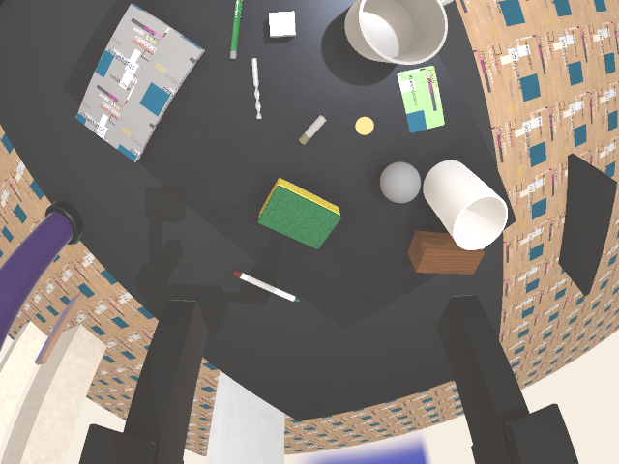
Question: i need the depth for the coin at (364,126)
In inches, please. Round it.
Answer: It's roughly 14 inches from the lens.

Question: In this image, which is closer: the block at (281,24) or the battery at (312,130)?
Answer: The block is in front.

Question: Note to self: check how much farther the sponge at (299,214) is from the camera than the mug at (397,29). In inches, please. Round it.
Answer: by 5 inches

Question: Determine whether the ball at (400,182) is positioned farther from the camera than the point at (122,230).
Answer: No.

